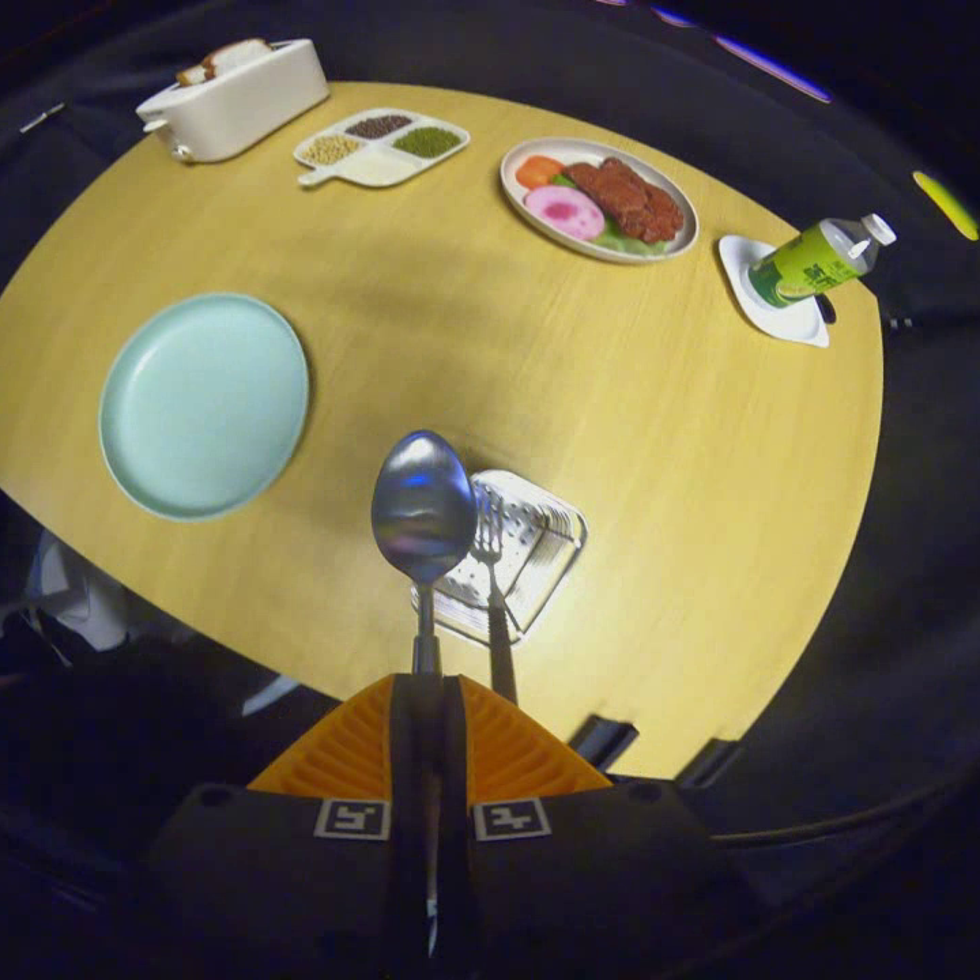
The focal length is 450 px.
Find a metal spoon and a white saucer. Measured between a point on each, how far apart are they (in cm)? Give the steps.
Metal spoon: at (425, 505), depth ≈ 15.7 cm
White saucer: at (739, 256), depth ≈ 30.6 cm
Gap in the image plane ≈ 43.9 cm
Depth gap = 30.6 − 15.7 = 14.9 cm
Straight-line distance = √(gap in the image plane² + depth gap²) = √(43.9² + 14.9²) = 46.4 cm
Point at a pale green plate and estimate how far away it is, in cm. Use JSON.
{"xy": [207, 379], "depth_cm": 32.9}
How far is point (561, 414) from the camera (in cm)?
32.7
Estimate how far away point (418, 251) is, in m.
0.33
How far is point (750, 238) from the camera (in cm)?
31.3
